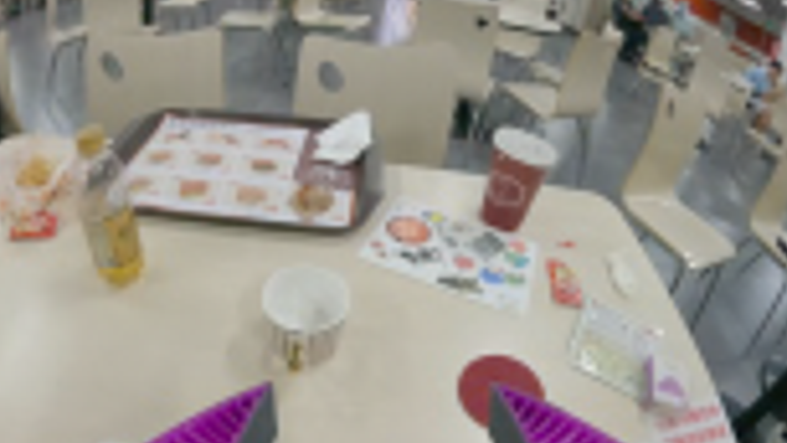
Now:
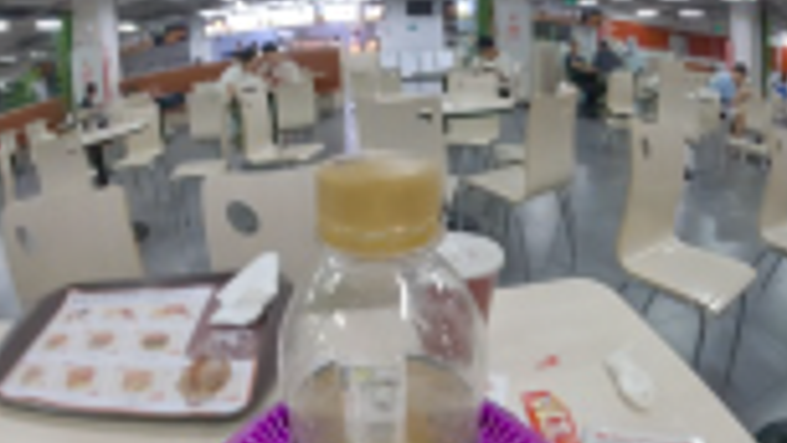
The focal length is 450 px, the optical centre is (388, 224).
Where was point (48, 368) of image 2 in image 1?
[158, 179]
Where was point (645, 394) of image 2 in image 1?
[629, 285]
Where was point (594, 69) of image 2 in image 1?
[640, 18]
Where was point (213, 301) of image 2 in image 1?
[311, 141]
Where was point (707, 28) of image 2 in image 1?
[760, 20]
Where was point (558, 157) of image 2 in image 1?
[590, 91]
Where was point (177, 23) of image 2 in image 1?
out of view
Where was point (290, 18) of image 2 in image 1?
out of view
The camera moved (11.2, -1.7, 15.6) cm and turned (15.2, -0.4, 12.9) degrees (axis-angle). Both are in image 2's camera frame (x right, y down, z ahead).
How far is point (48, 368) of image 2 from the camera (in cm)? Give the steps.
Match in image 1: (158, 179)
Lens distortion: too large to triangulate
Depth ≈ 42.6 cm
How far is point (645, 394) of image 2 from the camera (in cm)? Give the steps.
Match in image 1: (629, 285)
Lens distortion: too large to triangulate
Depth ≈ 36.8 cm
